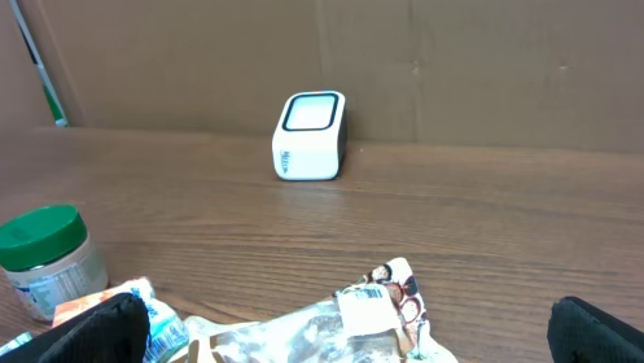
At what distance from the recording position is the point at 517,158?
0.543m

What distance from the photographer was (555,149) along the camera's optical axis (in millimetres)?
550

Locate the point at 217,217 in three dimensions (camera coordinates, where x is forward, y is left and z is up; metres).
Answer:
(0.522, 0.126, -0.043)

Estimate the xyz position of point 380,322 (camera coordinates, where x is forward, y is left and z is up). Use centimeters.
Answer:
(30.0, -4.2, -9.9)

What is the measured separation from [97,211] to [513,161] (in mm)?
556

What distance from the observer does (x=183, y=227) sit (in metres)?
0.512

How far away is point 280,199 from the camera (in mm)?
540

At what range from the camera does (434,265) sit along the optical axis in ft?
1.267

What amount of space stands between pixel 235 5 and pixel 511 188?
50.1 cm

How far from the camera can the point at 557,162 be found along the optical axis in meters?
0.520

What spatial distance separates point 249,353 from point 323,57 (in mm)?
466

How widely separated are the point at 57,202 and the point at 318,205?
1.269ft

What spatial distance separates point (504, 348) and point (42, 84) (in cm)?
113.0

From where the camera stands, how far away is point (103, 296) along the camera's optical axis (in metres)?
0.370

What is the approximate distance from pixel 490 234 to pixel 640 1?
0.317 m

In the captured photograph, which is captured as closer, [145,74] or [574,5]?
[574,5]

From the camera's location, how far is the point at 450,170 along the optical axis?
544 mm

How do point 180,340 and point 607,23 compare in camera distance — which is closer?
point 180,340

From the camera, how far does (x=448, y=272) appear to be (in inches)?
14.75

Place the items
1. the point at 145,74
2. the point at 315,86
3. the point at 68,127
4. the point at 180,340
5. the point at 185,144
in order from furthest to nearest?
the point at 68,127, the point at 145,74, the point at 185,144, the point at 315,86, the point at 180,340

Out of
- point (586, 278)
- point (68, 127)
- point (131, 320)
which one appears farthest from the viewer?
point (68, 127)

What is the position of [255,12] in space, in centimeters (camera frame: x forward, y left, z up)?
(65.9, 10.3, 26.7)

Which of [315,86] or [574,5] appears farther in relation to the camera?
[315,86]
